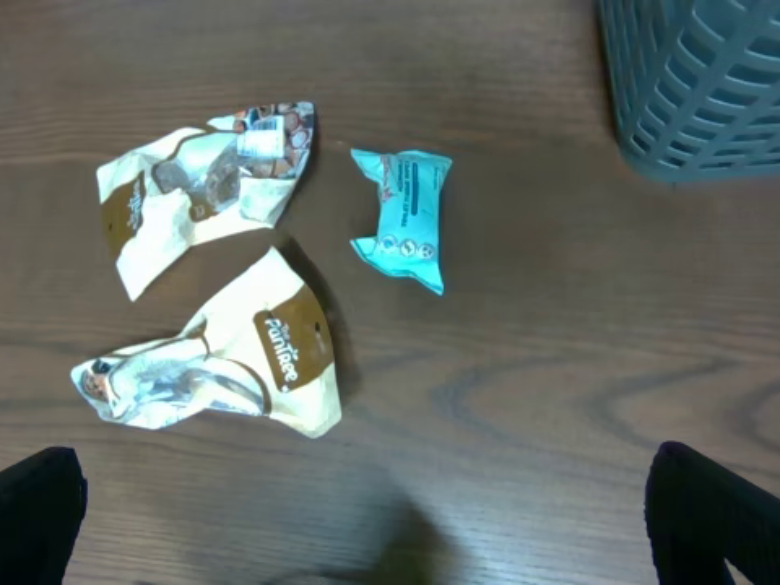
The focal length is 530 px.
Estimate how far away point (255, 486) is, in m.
0.425
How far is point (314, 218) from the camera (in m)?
0.472
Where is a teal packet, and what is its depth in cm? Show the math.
Pixel: (410, 173)
Endpoints: (393, 277), (401, 154)
Size in pixels = √((401 − 393)² + (277 − 154)²) = 123 px
Actual size ≈ 10.2 cm
Depth = focal length × actual size / size in pixels = 530 × 10.2 / 123 = 44.0 cm
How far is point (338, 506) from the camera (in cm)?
41.0
